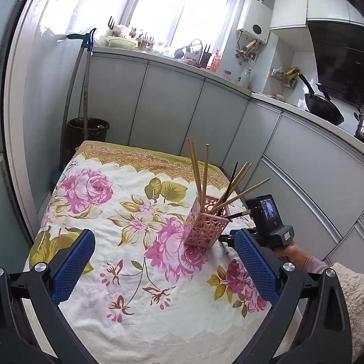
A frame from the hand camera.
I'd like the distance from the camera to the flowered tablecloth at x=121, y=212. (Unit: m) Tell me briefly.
Roughly 0.386 m from the viewpoint.
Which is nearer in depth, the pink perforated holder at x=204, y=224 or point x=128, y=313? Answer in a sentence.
Point x=128, y=313 is closest.
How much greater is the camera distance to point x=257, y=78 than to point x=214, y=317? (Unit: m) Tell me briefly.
1.199 m, approximately.
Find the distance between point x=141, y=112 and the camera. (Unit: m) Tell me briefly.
Maybe 1.086 m.
